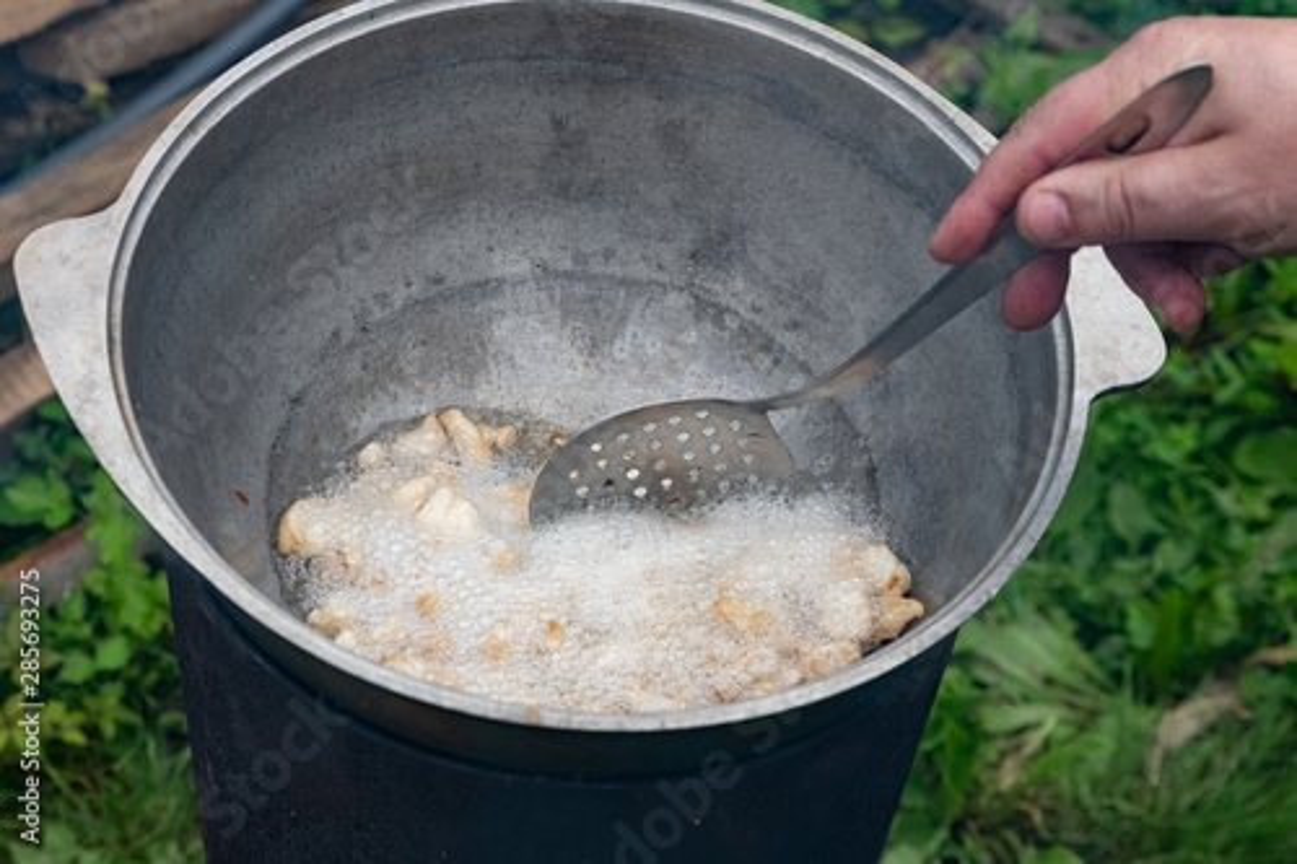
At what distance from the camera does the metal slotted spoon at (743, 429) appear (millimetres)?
835 mm.

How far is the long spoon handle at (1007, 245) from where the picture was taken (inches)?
27.8 in.

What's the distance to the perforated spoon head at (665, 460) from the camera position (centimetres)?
82.9 cm.

